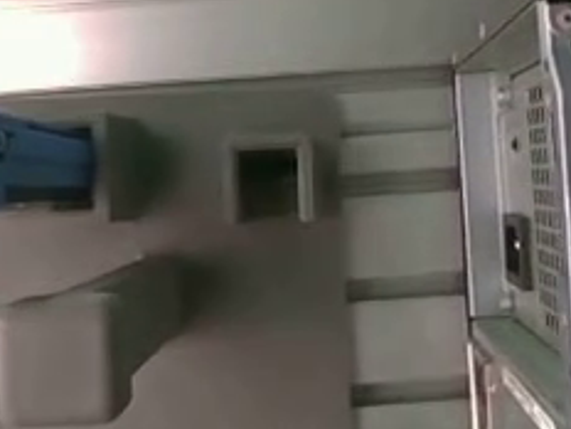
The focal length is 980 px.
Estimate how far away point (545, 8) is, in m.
0.208
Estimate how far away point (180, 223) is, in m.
0.366
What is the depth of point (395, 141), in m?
0.375
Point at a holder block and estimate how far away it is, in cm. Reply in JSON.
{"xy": [65, 343], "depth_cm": 22.6}
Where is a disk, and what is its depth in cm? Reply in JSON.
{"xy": [8, 159], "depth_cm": 25.1}
